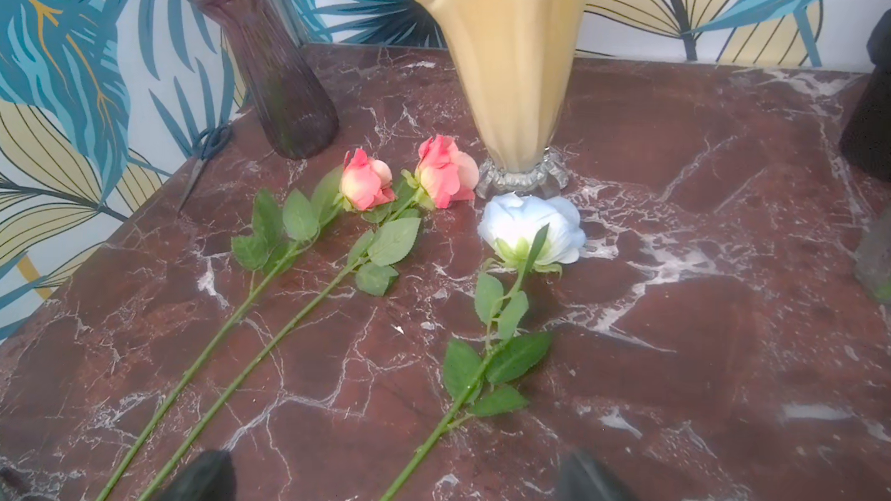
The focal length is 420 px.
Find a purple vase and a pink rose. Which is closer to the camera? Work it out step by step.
Purple vase: pixel (295, 112), depth ≈ 54.4 cm
Pink rose: pixel (445, 168), depth ≈ 42.9 cm
Comparison: 42.9 < 54.4
Closer to the camera: pink rose
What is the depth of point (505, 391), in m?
0.298
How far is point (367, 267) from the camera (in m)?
0.430
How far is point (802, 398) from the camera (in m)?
0.273
